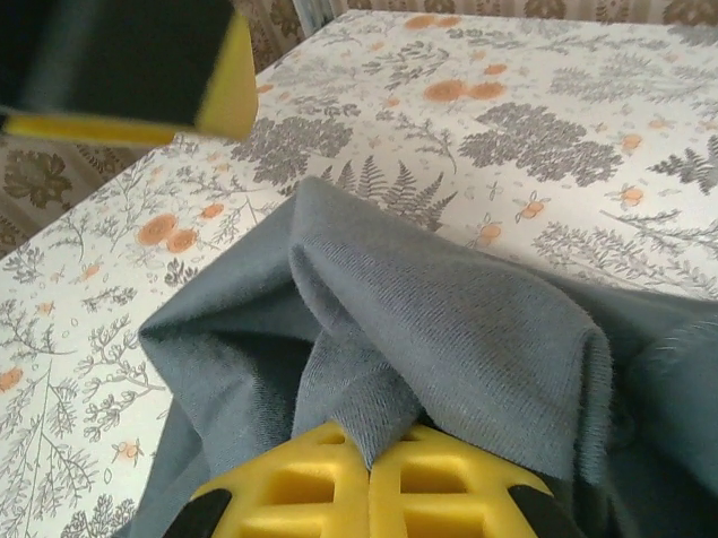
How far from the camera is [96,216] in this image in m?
0.456

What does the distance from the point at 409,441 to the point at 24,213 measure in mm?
602

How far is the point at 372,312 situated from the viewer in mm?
86

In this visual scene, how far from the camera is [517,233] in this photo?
0.959ft

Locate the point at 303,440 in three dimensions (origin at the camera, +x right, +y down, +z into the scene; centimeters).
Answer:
(-1.0, 3.1, 7.9)

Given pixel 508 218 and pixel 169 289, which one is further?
pixel 169 289

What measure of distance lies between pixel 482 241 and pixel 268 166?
0.229 meters

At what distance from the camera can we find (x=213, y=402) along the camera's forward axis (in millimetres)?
135

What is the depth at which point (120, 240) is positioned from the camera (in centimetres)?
41.5

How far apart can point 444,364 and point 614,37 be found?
1.540 feet

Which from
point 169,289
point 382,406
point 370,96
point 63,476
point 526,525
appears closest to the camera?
point 526,525

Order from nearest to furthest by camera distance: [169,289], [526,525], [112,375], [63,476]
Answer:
[526,525] → [63,476] → [112,375] → [169,289]

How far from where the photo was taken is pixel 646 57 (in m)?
0.379

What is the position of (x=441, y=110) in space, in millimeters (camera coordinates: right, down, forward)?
(77, -148, 410)

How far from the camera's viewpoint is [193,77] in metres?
0.116

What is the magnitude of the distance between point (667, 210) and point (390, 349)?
0.888 ft

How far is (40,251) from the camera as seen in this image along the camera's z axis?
1.448ft

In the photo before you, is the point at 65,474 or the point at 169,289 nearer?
the point at 65,474

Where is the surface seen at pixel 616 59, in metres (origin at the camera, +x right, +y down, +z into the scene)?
(0.231, -0.188, 0.389)

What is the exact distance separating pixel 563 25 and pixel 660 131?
0.665ft

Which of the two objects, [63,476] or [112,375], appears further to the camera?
[112,375]

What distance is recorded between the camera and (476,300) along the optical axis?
83 mm

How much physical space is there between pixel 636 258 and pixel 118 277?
1.280 feet
